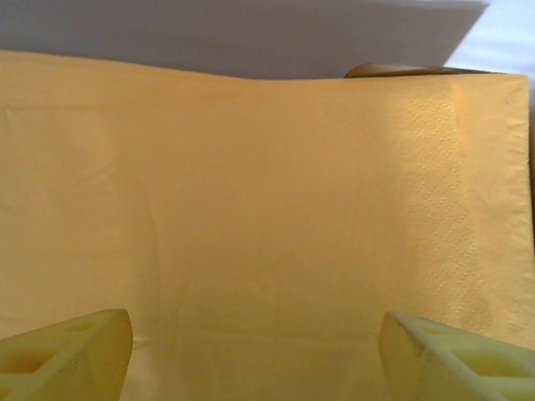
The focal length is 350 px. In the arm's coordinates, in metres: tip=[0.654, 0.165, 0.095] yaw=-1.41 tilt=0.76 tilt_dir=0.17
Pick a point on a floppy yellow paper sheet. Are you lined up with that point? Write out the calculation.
Floppy yellow paper sheet: at (256, 217)
Spot straight below the gripper: (257, 324)
Offset right in the image ≈ 0.000 m
Offset up in the image ≈ 0.035 m
Image right, in the arm's axes = (cos(yaw), sin(yaw)) = (cos(-1.41), sin(-1.41)) = (0.160, -0.987)
Image up, in the arm's axes = (-sin(yaw), cos(yaw)) = (0.987, 0.160)
Move = offset right × image right + offset up × image up = 0.000 × (0.160, -0.987) + 0.035 × (0.987, 0.160) = (0.035, 0.006) m
Goal = tip + move = (0.654, 0.165) + (0.035, 0.006) = (0.689, 0.171) m
Length of the move = √(0.035² + 0.006²) = 0.036 m
Lined up (within 0.02 m)? 0.036 ≥ 0.02, so no
